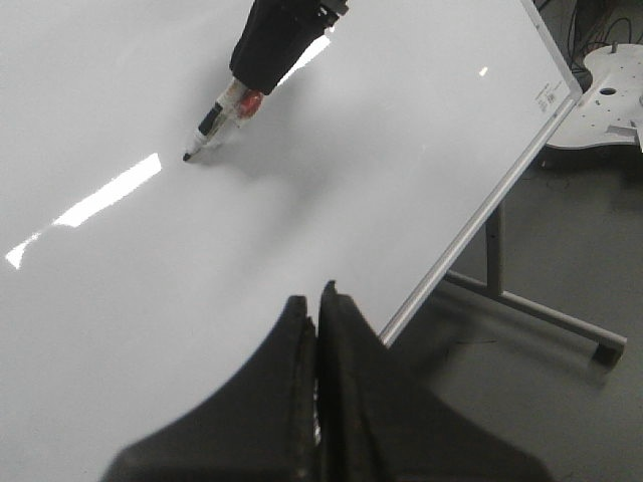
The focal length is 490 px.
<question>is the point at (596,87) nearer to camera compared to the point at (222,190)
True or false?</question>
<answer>False.</answer>
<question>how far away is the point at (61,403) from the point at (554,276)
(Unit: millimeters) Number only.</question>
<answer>1303</answer>
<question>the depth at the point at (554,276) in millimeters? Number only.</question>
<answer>1361</answer>
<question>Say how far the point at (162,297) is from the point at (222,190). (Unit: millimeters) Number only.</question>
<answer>104</answer>
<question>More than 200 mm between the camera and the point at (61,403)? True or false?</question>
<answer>True.</answer>
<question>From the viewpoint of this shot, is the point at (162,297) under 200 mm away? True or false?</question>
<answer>False.</answer>
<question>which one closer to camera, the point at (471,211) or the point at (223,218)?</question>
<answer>point at (223,218)</answer>
